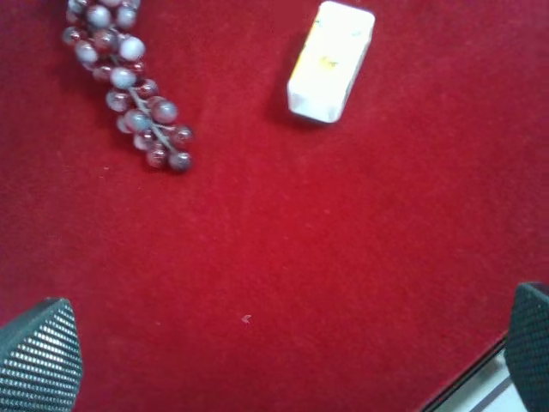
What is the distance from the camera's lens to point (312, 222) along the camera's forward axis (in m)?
0.402

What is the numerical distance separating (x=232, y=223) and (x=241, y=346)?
9.2cm

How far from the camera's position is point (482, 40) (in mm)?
435

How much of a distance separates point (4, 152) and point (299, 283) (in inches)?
10.57

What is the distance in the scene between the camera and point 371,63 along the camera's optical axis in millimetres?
436

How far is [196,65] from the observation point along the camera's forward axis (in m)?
0.448

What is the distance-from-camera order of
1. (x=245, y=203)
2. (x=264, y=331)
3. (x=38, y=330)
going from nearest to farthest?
(x=38, y=330) → (x=264, y=331) → (x=245, y=203)

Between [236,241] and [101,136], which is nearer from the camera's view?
[236,241]

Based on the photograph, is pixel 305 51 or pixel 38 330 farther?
pixel 305 51

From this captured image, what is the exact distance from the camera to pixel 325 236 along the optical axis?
39.9 centimetres

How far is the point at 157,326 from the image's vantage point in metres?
0.388

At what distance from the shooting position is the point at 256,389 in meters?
0.370

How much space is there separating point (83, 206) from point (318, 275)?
19.5 centimetres

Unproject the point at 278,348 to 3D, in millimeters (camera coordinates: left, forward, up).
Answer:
(-1, 377, -101)

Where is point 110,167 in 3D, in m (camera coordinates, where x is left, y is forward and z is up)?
(0.136, 0.428, 0.032)

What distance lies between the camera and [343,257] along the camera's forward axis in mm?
393

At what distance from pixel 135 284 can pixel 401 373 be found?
0.672 feet
